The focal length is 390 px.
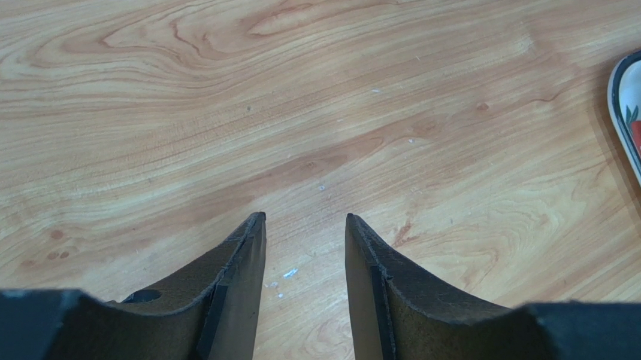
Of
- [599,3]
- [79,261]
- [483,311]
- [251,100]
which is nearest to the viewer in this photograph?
[483,311]

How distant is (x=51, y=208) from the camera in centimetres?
19.7

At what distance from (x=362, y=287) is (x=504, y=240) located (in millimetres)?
205

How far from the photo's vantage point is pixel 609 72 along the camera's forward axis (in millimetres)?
316

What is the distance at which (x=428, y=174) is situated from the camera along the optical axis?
25.9 centimetres

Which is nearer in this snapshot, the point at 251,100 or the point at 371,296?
the point at 371,296

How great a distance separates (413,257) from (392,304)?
0.184 m

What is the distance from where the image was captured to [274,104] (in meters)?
0.238

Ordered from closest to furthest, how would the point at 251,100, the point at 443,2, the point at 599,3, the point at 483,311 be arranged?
the point at 483,311
the point at 251,100
the point at 443,2
the point at 599,3

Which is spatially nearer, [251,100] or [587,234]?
[251,100]

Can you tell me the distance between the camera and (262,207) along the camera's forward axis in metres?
0.227

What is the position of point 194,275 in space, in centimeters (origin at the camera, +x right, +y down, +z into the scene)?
(-2.8, 2.1, 8.5)

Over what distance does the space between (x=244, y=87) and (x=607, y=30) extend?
302 mm

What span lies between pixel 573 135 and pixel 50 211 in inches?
13.80

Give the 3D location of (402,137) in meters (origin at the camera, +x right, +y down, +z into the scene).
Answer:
(0.054, -0.028, 0.258)

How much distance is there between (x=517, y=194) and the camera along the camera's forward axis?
0.906 ft

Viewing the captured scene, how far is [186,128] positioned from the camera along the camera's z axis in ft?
0.725

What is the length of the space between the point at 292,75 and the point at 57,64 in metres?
0.132

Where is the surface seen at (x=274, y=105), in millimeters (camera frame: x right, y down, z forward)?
(-29, -46, 237)

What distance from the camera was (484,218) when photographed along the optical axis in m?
0.266

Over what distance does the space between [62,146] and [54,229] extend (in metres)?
0.045

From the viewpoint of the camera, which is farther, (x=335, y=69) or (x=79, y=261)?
(x=335, y=69)

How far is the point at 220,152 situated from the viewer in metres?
0.225
